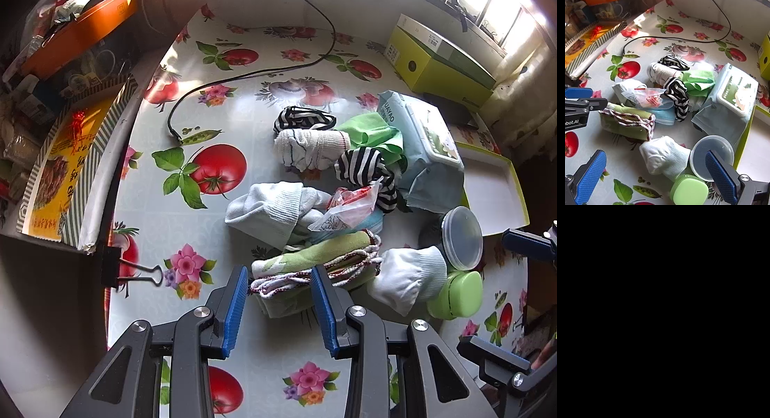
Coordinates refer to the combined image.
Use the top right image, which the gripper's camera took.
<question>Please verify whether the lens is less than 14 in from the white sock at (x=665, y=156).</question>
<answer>yes</answer>
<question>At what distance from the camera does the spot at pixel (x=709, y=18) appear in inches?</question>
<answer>17.2 in</answer>
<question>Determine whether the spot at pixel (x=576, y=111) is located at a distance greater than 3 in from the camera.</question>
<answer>yes</answer>
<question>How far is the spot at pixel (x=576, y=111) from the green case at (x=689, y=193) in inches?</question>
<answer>6.9 in</answer>
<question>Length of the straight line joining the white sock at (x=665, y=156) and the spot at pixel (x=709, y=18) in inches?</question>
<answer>21.7 in</answer>
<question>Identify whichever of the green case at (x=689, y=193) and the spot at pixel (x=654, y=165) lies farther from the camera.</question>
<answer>the spot at pixel (x=654, y=165)</answer>
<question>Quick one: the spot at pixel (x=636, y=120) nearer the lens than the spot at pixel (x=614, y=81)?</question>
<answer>yes</answer>
